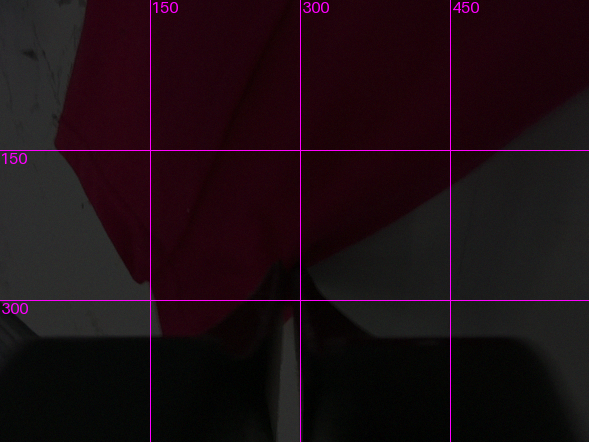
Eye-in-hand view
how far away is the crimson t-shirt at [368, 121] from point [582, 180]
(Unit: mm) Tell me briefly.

Measured in 3D, the distance from point [582, 180] to the crimson t-shirt at [368, 121] is 60 mm.

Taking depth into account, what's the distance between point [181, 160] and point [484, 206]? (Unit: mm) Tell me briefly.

Point [181, 160] and point [484, 206] are 136 mm apart.

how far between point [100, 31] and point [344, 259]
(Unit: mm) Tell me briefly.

The distance separating point [100, 31] and point [344, 259] is roughly 178 mm.

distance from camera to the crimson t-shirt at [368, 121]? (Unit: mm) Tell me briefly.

From the lens, the crimson t-shirt at [368, 121] is about 117 mm away.

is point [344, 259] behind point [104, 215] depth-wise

No

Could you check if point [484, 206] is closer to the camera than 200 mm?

Yes

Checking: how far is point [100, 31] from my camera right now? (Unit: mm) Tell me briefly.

Point [100, 31] lies at roughly 192 mm from the camera.

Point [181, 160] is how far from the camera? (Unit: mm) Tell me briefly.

The camera is separated from point [181, 160] by 178 mm.

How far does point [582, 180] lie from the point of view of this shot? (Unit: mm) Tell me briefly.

Looking through the camera, point [582, 180] is about 91 mm away.

